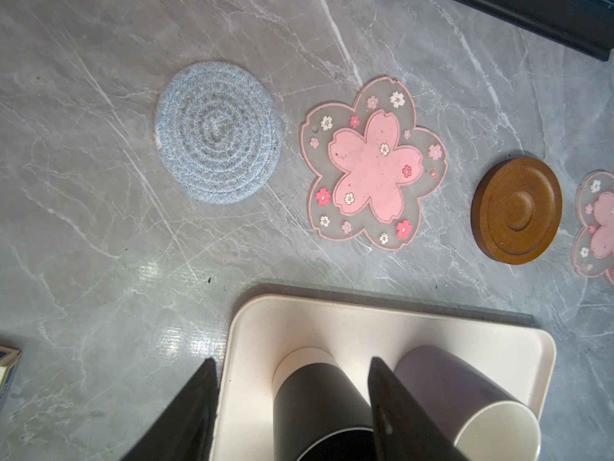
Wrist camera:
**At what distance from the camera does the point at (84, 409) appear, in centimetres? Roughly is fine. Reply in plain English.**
In camera coordinates, the point at (84, 409) has a depth of 22 cm.

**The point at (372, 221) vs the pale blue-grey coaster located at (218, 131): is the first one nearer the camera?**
no

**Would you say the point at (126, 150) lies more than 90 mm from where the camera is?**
yes

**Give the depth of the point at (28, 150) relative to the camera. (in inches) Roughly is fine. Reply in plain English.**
The distance from the camera to the point at (28, 150) is 7 in.

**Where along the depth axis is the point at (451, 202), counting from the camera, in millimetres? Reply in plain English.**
From where the picture was taken, the point at (451, 202) is about 283 mm away.

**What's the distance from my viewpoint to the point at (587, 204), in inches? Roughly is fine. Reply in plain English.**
In camera coordinates, the point at (587, 204) has a depth of 13 in.

